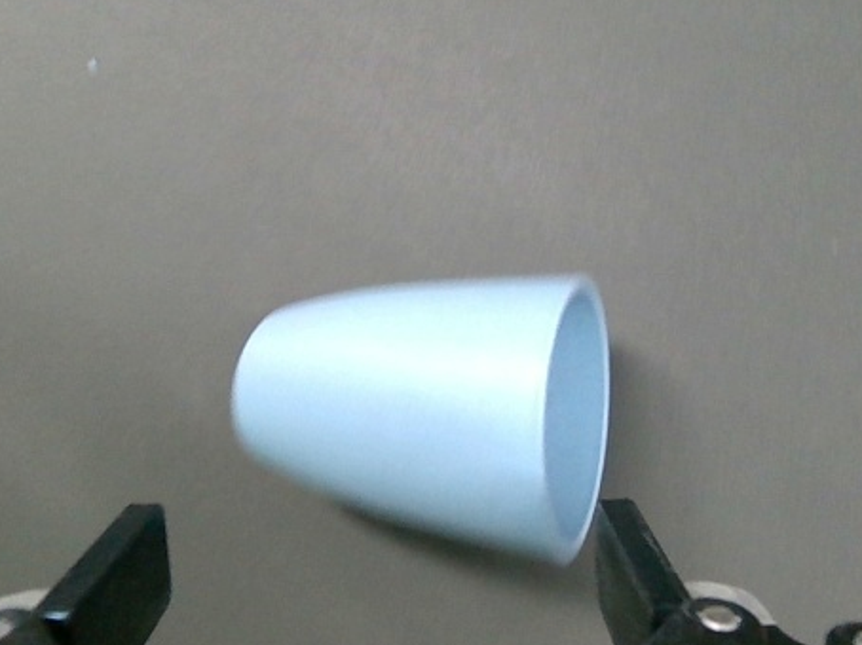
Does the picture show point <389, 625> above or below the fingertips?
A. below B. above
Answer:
A.
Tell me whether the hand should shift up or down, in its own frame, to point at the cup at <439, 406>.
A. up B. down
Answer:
A.
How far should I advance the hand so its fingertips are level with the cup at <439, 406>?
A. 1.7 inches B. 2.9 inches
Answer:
A.
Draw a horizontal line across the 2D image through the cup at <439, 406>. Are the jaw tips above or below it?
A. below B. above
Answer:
A.
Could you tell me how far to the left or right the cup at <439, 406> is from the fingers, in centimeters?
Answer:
Right 1.3 centimeters
